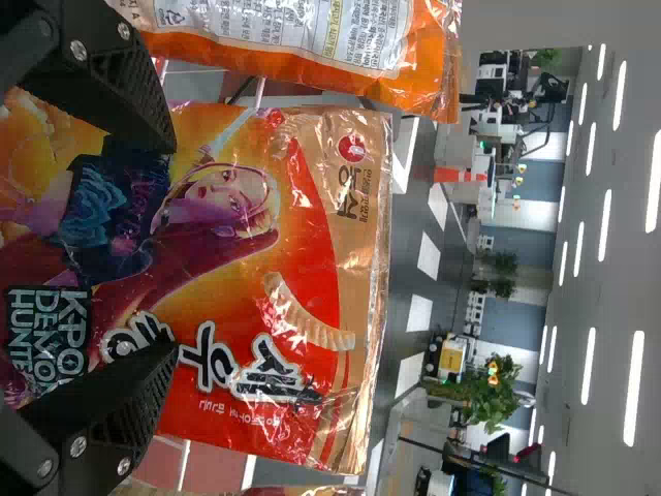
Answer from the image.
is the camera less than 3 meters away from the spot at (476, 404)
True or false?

false

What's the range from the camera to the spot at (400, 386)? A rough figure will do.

The camera is 5.8 meters from the spot at (400, 386).

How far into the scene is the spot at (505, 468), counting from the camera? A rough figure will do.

That's 4.8 meters.

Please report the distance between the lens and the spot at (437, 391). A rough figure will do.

Somewhere near 7.0 meters.

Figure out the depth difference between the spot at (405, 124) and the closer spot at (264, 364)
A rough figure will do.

2.0 meters, approximately.

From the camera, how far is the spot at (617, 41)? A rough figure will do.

Maybe 1.8 meters.

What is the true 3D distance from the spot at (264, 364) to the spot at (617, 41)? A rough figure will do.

They're about 2.3 meters apart.

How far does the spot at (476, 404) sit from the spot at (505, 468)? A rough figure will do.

About 1.9 meters apart.

